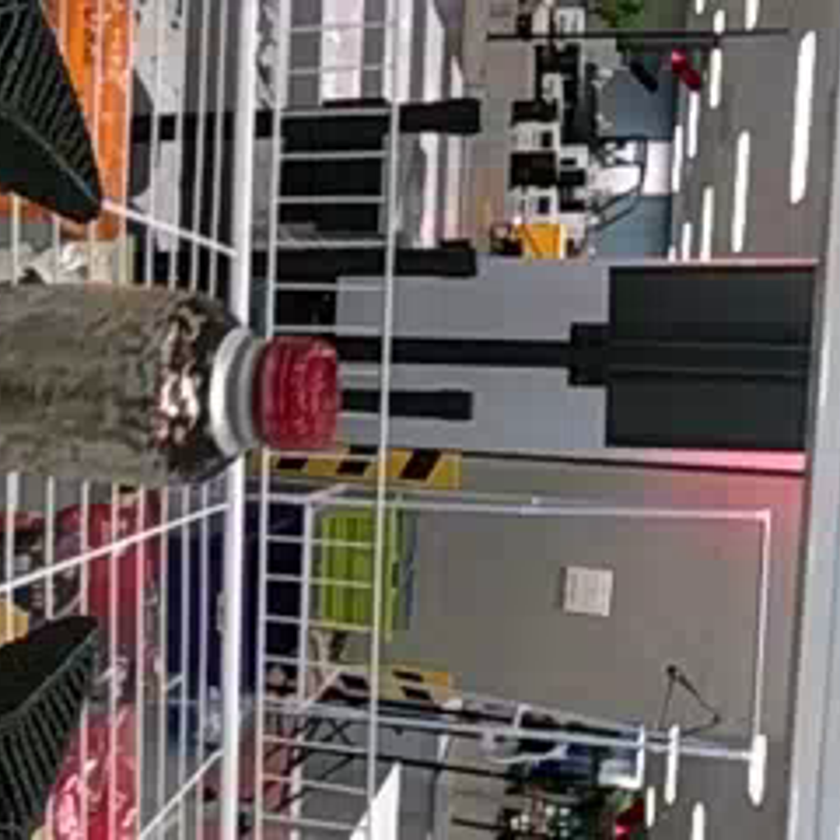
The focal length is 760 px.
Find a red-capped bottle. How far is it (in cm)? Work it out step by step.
Position in the image: (92, 383)
Endpoints: (128, 481), (134, 285)
Size in pixels = sqrt((134 - 128)**2 + (481 - 285)**2) = 196 px
Real size ~ 6.3 cm
Depth = focal length * real size / size in pixels = 760 * 6.3 / 196 = 24.4 cm
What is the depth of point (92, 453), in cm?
23.0
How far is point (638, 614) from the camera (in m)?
2.005
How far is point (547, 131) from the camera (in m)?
8.527
